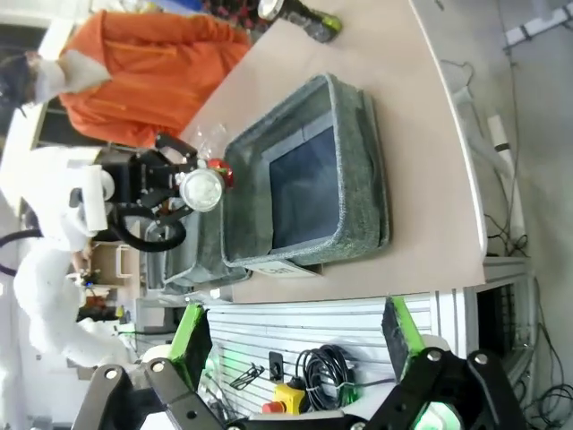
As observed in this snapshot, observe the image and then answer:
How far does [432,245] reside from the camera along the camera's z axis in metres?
0.330

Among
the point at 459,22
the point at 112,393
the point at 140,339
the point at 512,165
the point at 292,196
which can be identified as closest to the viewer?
the point at 112,393

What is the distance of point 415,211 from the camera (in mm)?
351

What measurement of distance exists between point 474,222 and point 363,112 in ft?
0.653

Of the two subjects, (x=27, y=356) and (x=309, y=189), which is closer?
(x=309, y=189)

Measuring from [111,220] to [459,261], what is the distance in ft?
1.423

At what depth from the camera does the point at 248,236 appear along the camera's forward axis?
58.2 centimetres

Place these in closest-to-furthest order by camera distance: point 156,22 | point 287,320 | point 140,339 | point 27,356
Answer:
1. point 287,320
2. point 156,22
3. point 140,339
4. point 27,356

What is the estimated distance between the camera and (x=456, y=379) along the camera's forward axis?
0.087 m

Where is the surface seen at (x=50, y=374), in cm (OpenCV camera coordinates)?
(-389.1, 247.3, 391.8)

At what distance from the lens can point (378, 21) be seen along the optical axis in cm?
40.5

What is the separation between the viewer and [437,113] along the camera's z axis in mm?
330

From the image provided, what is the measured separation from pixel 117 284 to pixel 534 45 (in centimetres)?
303.7

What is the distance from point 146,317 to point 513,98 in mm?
2634

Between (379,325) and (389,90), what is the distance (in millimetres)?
391

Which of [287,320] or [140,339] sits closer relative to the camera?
[287,320]

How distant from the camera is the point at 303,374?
26.90 inches

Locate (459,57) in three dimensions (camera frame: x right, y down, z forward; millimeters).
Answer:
(735, -706, 1120)

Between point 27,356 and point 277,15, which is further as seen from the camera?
point 27,356

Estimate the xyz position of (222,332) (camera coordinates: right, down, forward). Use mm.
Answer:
(-215, 363, 1030)

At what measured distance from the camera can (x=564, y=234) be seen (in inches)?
30.99

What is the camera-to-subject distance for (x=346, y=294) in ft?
1.403

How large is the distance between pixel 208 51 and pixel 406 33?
845 mm
